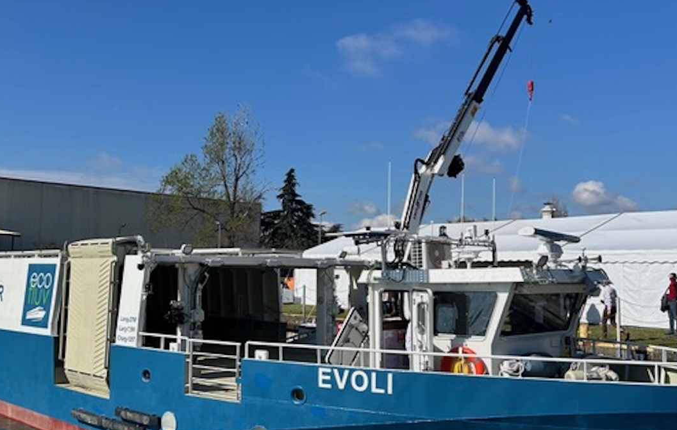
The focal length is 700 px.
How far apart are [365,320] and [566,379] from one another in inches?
144

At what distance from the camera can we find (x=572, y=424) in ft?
28.0

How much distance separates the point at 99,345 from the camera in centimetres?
1279

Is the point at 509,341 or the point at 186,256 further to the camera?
the point at 186,256

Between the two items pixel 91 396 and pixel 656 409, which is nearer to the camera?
pixel 656 409

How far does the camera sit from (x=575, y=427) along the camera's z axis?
28.0 ft

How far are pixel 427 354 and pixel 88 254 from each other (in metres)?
7.51

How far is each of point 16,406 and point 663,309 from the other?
18152mm

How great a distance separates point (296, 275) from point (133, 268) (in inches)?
901

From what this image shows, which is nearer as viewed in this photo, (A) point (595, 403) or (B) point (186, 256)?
(A) point (595, 403)

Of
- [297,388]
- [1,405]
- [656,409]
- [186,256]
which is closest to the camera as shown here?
[656,409]

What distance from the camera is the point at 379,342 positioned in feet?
34.3

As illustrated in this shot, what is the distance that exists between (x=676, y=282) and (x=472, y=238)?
38.5 feet

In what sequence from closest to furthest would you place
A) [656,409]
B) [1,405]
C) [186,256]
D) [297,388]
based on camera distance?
[656,409]
[297,388]
[186,256]
[1,405]

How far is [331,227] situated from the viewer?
262ft

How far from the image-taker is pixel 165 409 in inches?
455

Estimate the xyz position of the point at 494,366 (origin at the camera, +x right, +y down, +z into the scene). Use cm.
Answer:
(212, 207, 955)

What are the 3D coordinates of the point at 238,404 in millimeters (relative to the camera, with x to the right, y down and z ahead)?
(-1545, 2921, 10629)

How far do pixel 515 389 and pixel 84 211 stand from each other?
50.4 metres

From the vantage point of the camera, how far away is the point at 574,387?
8.57m

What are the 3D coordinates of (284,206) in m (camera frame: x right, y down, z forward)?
(-5.31, -0.80, 68.27)

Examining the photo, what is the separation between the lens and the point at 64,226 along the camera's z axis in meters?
53.2

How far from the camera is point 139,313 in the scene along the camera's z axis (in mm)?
12085
